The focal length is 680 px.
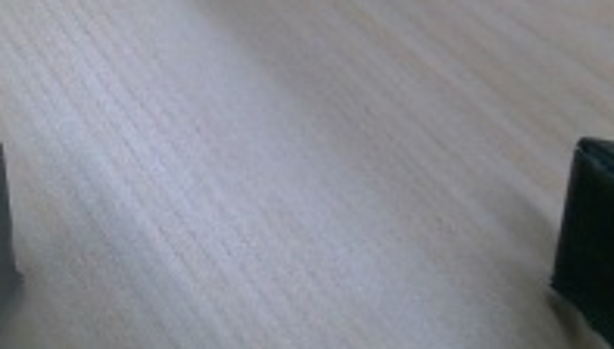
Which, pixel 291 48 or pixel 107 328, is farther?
pixel 291 48

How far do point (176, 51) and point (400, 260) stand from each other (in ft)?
0.188

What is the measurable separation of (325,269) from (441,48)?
5.1 cm

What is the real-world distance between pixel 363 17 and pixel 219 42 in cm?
2.9

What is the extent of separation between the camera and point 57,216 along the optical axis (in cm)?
11.4

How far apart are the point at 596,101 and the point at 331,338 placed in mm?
67

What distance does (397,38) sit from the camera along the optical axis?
135mm

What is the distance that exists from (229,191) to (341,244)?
21 mm

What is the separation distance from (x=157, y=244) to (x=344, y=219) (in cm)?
3.2

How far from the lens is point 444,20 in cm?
13.7

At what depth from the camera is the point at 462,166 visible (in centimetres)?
12.4

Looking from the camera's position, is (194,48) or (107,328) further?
(194,48)

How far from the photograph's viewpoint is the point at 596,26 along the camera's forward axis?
13.9cm

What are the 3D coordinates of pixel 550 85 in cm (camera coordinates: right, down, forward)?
(4.5, -1.7, 13.3)

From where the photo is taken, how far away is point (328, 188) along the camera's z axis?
120 mm

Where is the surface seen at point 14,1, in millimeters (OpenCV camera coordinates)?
(-60, -35, 131)

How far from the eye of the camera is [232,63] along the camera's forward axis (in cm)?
12.9

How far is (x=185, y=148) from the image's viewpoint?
0.121m

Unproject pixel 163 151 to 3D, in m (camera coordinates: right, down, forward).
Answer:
(-0.026, -0.004, 0.120)

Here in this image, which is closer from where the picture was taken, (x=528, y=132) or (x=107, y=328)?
(x=107, y=328)

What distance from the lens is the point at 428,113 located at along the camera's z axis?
5.04 inches
